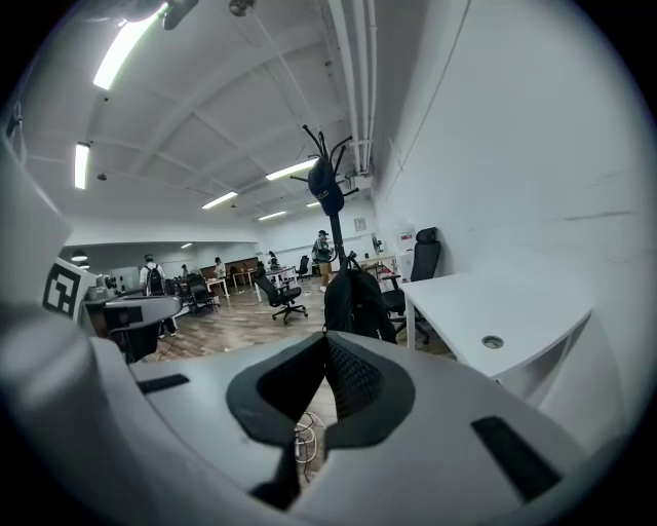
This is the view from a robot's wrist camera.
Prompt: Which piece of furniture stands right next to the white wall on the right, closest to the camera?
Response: A white table stands next to the wall on the right.

Prompt: The point at (347, 180) farther than the backpack at (353, 303) by? Answer in m. Format: JSON
Response: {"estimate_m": 3.15}

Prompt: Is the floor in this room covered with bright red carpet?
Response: No, the floor is not red carpet; it has a brownish wood-look surface.

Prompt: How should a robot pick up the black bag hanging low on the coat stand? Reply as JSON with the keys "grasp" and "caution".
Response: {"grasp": "Grip the top handle or a strap and lift it up off the stand", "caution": "Move slowly so the stand does not tip over"}

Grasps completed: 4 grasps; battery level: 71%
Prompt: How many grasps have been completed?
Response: 4 grasps have been completed.

